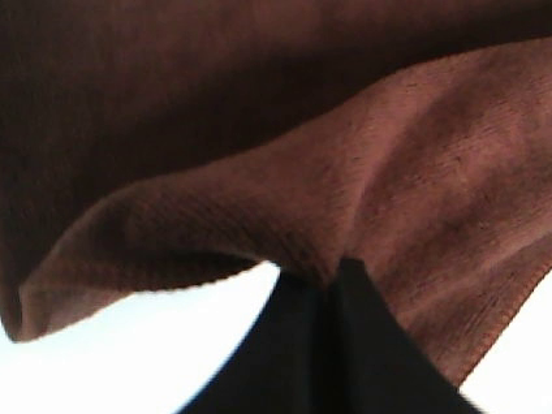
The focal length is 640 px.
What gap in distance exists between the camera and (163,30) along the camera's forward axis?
17.9cm

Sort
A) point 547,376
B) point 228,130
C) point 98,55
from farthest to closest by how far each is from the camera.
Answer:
1. point 547,376
2. point 228,130
3. point 98,55

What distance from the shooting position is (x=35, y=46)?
163mm

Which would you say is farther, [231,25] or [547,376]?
[547,376]

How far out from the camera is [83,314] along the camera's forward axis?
0.184 metres

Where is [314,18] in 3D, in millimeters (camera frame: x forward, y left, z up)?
(203, -12, 61)

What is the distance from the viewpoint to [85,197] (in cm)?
17.7

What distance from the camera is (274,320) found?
0.095 m

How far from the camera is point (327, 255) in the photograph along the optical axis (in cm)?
11.0

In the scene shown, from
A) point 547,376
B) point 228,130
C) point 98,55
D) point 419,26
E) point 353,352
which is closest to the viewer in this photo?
point 353,352

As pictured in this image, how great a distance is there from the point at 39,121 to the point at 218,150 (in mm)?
51

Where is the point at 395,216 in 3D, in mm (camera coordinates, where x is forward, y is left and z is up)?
(154, -29, -2)

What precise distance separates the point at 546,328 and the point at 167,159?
0.213 metres

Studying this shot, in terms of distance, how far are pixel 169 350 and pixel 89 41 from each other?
0.310ft

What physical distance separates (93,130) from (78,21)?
0.094 feet

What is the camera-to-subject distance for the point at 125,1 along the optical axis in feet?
0.562

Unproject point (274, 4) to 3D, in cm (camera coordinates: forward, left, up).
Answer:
(19.5, 0.1, 6.3)

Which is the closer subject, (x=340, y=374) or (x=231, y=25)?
(x=340, y=374)

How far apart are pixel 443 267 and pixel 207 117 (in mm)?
80

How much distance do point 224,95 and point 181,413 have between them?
0.130 meters

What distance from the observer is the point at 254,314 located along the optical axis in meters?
0.217

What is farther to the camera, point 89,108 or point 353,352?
point 89,108

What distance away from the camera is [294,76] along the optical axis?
204 mm
